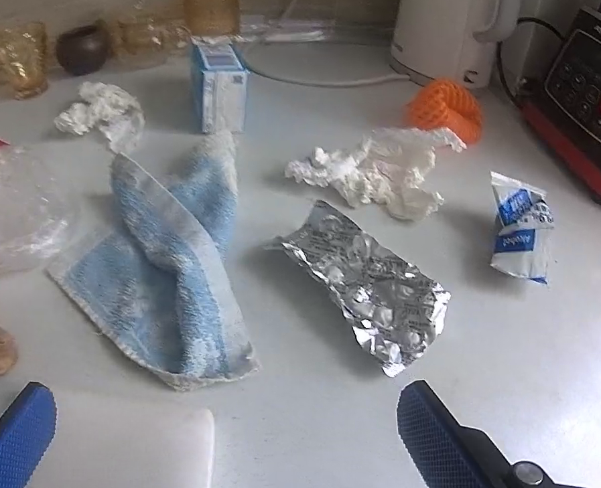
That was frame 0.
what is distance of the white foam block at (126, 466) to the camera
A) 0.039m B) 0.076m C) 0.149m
C

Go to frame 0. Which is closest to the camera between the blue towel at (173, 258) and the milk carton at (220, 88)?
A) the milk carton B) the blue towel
B

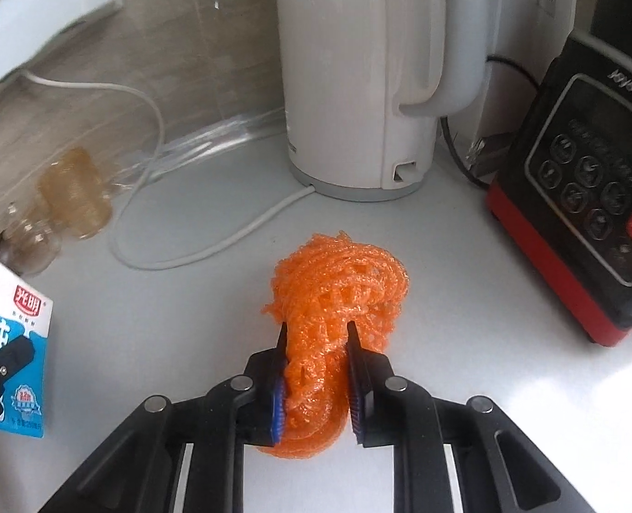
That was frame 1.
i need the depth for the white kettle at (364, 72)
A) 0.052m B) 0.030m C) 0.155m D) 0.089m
C

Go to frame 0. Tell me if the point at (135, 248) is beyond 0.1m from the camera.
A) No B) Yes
B

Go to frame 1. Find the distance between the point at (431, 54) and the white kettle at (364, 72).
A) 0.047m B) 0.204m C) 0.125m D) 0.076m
A

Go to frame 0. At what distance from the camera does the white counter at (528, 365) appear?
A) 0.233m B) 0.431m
A

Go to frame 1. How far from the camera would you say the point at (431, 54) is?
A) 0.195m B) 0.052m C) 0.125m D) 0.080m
C

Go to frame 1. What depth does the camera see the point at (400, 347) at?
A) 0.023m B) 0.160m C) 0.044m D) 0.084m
B

